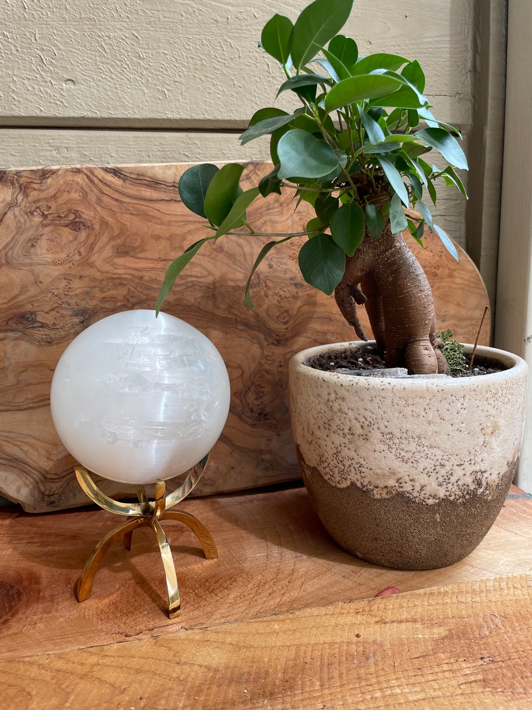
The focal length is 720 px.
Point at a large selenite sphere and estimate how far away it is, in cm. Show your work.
Location: (140, 397)
Opposite edges: (53, 417), (228, 377)
Size in pixels = √((228 − 53)² + (417 − 377)²) = 180 px
Actual size ≈ 8.7 cm
Distance from the camera = focal length × actual size ÷ size in pixels = 720 × 8.7 ÷ 180 = 34.8 cm
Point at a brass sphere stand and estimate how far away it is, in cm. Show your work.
Location: (149, 520)
Opposite edges: (79, 576), (189, 513)
Size in pixels = √((189 − 79)² + (576 − 513)²) = 127 px
Actual size ≈ 6.7 cm
Distance from the camera = focal length × actual size ÷ size in pixels = 720 × 6.7 ÷ 127 = 38.0 cm
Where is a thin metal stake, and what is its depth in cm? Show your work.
Location: (477, 337)
Opposite edges: (468, 370), (486, 306)
Size in pixels = √((486 − 468)² + (370 − 306)²) = 66 px
Actual size ≈ 3.9 cm
Distance from the camera = focal length × actual size ÷ size in pixels = 720 × 3.9 ÷ 66 = 42.5 cm
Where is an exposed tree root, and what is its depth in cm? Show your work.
Location: (393, 302)
Opposite edges: (365, 237), (425, 373)
Size in pixels = √((425 − 365)² + (373 − 237)²) = 149 px
Actual size ≈ 8.1 cm
Distance from the camera = focal length × actual size ÷ size in pixels = 720 × 8.1 ÷ 149 = 39.1 cm
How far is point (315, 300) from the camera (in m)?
0.474
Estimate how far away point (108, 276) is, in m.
0.438
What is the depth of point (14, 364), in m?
0.430
